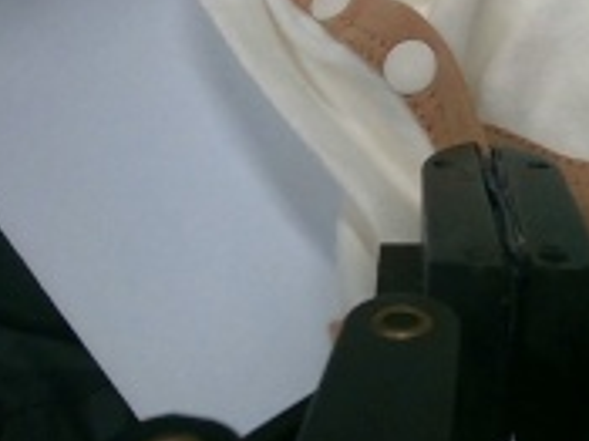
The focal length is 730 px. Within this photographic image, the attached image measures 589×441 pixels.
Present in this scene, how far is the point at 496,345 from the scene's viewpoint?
76mm

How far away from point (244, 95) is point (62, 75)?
0.04m

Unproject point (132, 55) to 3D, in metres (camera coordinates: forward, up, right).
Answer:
(0.168, 0.037, -0.035)

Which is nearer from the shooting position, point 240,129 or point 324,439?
point 324,439

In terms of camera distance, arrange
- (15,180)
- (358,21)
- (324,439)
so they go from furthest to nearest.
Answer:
(15,180)
(358,21)
(324,439)

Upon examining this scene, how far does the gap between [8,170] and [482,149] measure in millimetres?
108

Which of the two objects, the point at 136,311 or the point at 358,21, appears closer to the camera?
the point at 358,21

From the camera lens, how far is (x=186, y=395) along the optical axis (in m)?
0.14

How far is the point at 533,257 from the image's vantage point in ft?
0.24

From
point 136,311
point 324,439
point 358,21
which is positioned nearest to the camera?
point 324,439

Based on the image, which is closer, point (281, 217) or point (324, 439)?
point (324, 439)

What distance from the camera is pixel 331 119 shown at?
0.410ft

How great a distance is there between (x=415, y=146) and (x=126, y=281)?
6.7 centimetres

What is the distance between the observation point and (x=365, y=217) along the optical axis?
0.12 meters

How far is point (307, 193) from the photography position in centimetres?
14.1

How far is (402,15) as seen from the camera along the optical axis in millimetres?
121

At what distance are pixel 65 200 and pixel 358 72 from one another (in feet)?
0.24

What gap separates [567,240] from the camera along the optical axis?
0.08 meters

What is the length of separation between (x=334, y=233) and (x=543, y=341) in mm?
62

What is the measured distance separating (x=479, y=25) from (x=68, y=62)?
0.09m

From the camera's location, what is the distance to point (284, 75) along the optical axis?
13.6 centimetres

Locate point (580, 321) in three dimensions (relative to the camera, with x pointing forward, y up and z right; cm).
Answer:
(7.2, -1.0, 2.9)

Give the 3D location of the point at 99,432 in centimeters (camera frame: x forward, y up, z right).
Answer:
(25.7, -6.8, -6.1)
